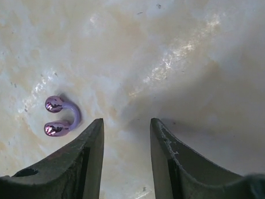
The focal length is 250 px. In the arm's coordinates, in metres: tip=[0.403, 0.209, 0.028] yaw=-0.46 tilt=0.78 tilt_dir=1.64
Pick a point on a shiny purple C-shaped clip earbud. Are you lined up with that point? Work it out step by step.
Shiny purple C-shaped clip earbud: at (74, 112)
Spot straight below the gripper: (135, 118)
Error right in the image ≈ -0.049 m
Error up in the image ≈ -0.003 m
Image right, in the arm's axes = (cos(yaw), sin(yaw)) = (cos(-0.46), sin(-0.46)) = (0.896, -0.444)
Image up, in the arm's axes = (-sin(yaw), cos(yaw)) = (0.444, 0.896)
Move = error right · image right + error up · image up = -0.049 · (0.896, -0.444) + (-0.003) · (0.444, 0.896) = (-0.045, 0.019) m
Goal = tip + move = (0.403, 0.209) + (-0.045, 0.019) = (0.358, 0.228) m
Length of the move = √((-0.045)² + 0.019²) = 0.049 m
Lined up (within 0.02 m)? 0.049 ≥ 0.02, so no
